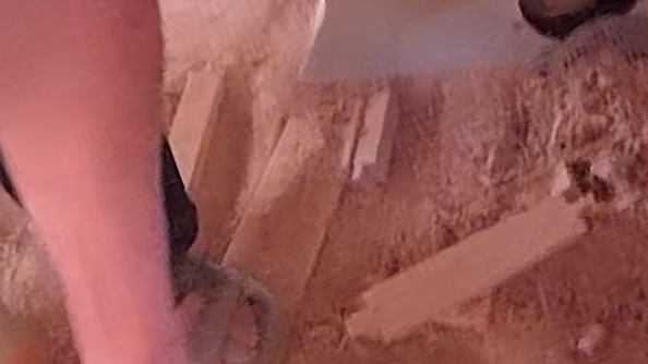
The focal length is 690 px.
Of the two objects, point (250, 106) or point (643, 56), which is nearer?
point (643, 56)

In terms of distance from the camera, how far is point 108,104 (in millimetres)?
332

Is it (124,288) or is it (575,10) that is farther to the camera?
(575,10)

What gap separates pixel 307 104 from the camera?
1002 mm

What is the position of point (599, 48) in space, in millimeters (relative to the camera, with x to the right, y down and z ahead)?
(360, -175, 908)

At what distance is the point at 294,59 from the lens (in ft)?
3.564

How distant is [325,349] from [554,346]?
0.253 meters

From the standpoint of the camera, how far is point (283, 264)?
0.854 m

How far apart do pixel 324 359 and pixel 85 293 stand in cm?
46.1

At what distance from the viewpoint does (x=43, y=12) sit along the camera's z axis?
0.315 metres

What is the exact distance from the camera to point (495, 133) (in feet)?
2.939

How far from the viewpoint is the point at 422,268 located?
2.534 ft

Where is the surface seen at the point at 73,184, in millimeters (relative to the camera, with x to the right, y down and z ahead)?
(-122, 1, 338)

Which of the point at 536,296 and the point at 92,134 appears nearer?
the point at 92,134

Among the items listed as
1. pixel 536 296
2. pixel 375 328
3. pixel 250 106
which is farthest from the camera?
pixel 250 106

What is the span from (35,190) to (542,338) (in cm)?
59.8

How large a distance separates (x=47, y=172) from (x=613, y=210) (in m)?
0.671

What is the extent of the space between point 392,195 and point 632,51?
36.3cm

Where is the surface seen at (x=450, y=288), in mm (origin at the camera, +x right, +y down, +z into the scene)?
(138, 116, 760)

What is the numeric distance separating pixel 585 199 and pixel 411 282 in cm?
23.0

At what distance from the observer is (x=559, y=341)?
763mm

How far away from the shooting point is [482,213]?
824 mm

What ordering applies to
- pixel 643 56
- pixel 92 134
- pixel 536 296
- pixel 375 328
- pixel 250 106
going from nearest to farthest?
pixel 92 134
pixel 375 328
pixel 536 296
pixel 643 56
pixel 250 106
